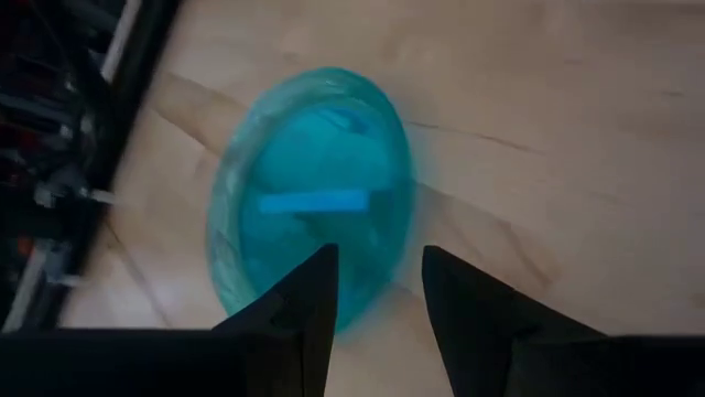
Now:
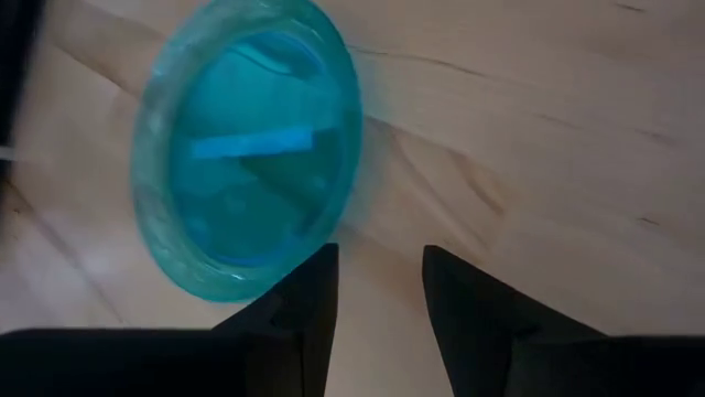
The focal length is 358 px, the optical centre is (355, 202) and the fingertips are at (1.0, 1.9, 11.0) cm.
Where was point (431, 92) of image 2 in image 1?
[478, 164]
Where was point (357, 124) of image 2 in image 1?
[409, 189]
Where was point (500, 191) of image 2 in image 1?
[547, 263]
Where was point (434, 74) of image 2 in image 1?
[481, 148]
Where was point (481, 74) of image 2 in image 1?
[526, 149]
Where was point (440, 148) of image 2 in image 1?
[487, 215]
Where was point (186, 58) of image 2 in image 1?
[262, 126]
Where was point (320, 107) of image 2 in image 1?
[375, 173]
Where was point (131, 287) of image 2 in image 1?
[194, 321]
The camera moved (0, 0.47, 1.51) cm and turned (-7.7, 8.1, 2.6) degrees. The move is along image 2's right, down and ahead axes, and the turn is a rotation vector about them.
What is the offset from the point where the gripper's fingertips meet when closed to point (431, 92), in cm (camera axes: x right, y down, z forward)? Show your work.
In image 1: (478, 164)
Lens distortion: small
With the camera's turn undone = (478, 164) rotated by (7.7, -8.1, -2.6) degrees = (423, 112)
Disparity in y = 112 − 92 = 20 px
Pixels from centre = 112 − 202 = -90 px
Depth = (focal length × move down − pixels from centre × move ahead) ÷ disparity = (358 × 0.47 − (-90) × 1.51) ÷ 20 = (168.26 − (-135.9)) ÷ 20 = 304.16 ÷ 20 = 15.2 cm
Right of the camera = (x − centre x) × depth ÷ focal length = (431 − 355) × 15.2 ÷ 358 = 3.2 cm
Down from the camera = (y − centre y) × depth ÷ focal length = (92 − 202) × 15.2 ÷ 358 = -4.7 cm
Offset = (right, down, depth) − fingertips = (3.2, -4.7, 15.2) − (1.0, 1.9, 11.0) = (2.2, -6.6, 4.2) cm
If I closed now, would that point be between the fingertips? no
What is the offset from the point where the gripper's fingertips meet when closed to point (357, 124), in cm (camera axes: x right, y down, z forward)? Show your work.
In image 1: (409, 189)
Lens distortion: small, but the point shifts too little to triangulate reliably
Depth by eye ≈ 16.0 cm
Right of the camera = (x − centre x) × depth ÷ focal length = (357 − 355) × 16.0 ÷ 358 = 0.1 cm
Down from the camera = (y − centre y) × depth ÷ focal length = (124 − 202) × 16.0 ÷ 358 = -3.5 cm
Offset = (right, down, depth) − fingertips = (0.1, -3.5, 16.0) − (1.0, 1.9, 11.0) = (-0.9, -5.4, 5.0) cm
If I closed now, would that point be between the fingertips? no
